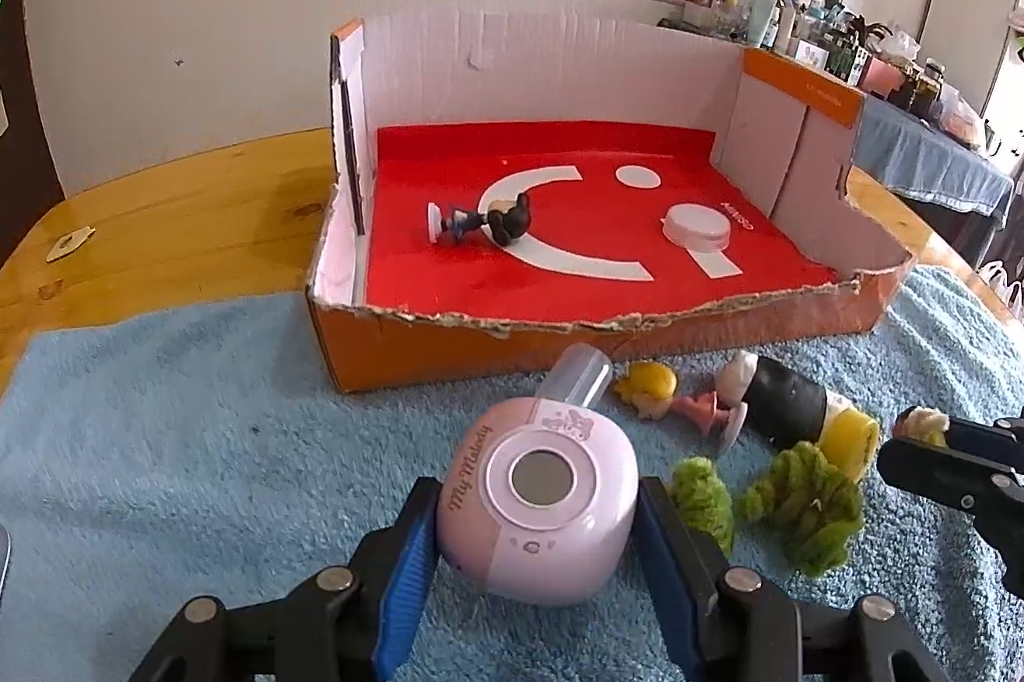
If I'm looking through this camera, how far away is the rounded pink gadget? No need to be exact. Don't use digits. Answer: Ten centimetres
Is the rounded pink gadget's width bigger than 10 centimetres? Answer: No
